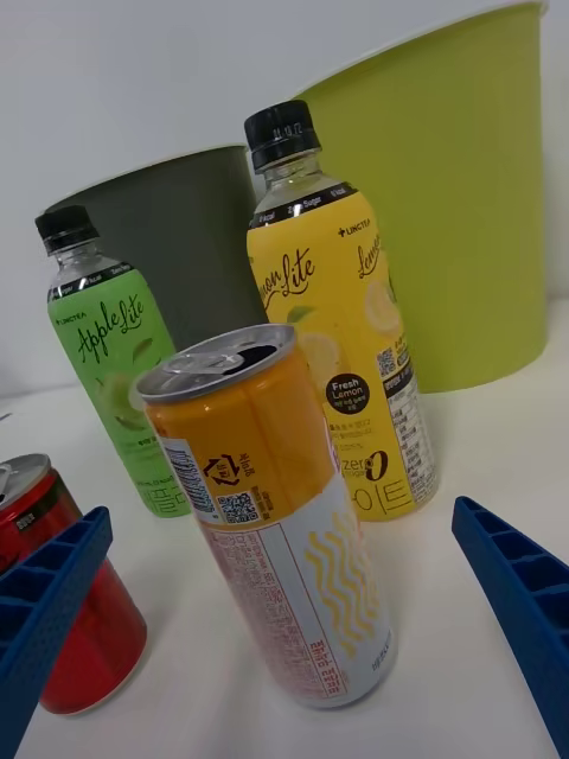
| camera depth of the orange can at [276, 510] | 13.4 centimeters |
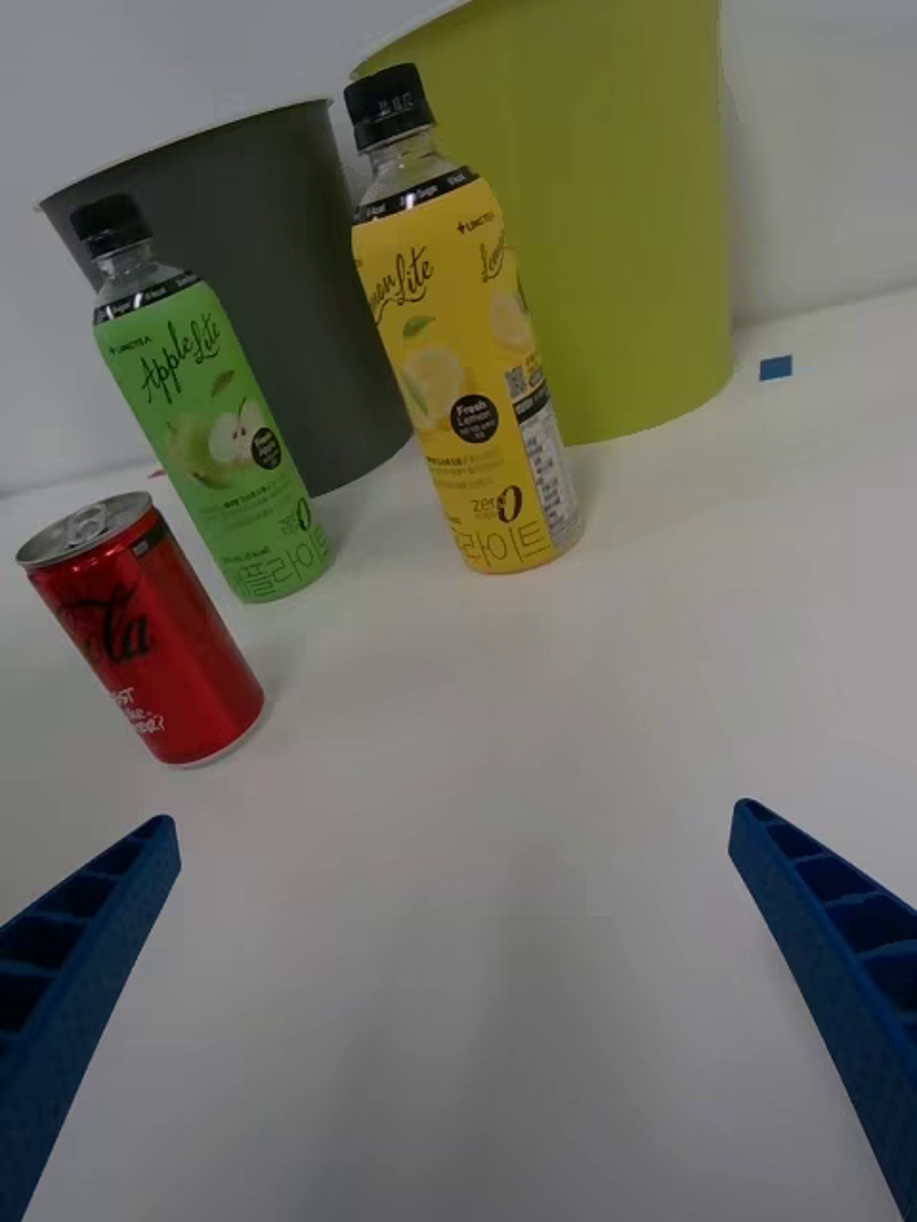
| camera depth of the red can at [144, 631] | 27.8 centimeters |
